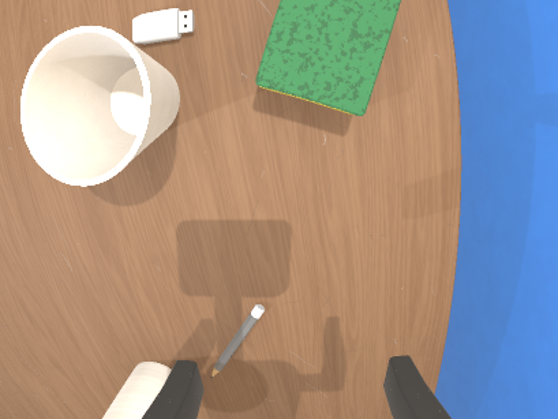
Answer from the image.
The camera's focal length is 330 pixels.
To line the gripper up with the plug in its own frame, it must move one hundred fifty-five millimetres up.
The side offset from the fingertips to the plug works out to seventy-eight millimetres left.
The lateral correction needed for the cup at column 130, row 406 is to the left.
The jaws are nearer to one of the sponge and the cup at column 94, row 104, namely the sponge.
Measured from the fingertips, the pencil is one hundred forty millimetres away.
